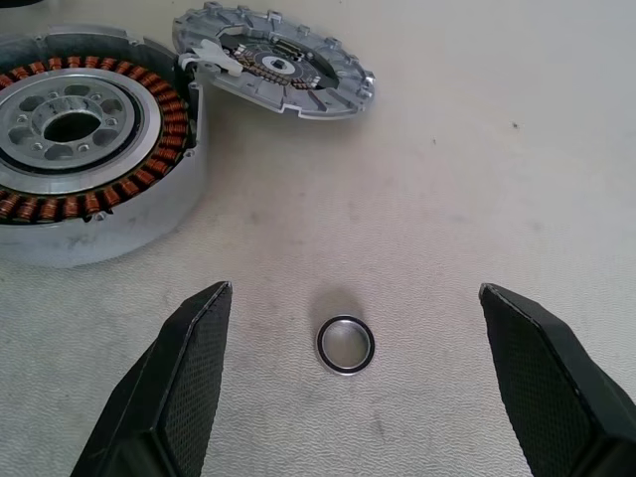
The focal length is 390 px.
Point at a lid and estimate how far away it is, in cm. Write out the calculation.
Location: (263, 59)
Edge pixels: (176, 18), (369, 102)
Span in pixels = sqrt((369 - 176)^2 + (102 - 18)^2) = 210 px
Real span ≈ 9.5 cm
Distance from the camera = focal length * real span / span in pixels = 390 * 9.5 / 210 = 17.6 cm
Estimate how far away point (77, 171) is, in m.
0.123
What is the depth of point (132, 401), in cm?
6.3
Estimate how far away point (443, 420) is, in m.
0.119
